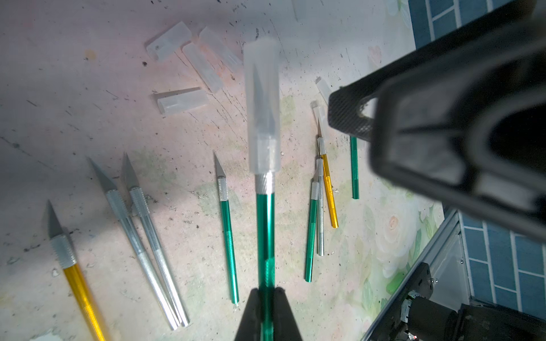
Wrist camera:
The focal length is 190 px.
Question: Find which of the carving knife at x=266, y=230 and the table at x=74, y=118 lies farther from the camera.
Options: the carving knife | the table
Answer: the table

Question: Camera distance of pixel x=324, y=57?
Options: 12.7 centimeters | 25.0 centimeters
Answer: 25.0 centimeters

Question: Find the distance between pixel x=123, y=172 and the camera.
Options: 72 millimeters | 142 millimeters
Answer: 142 millimeters

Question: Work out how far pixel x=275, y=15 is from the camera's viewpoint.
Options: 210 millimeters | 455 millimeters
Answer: 210 millimeters

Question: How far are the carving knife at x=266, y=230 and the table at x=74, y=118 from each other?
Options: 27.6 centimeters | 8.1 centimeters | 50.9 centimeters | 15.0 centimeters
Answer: 15.0 centimeters

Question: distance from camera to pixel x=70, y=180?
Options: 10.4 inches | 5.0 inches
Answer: 5.0 inches

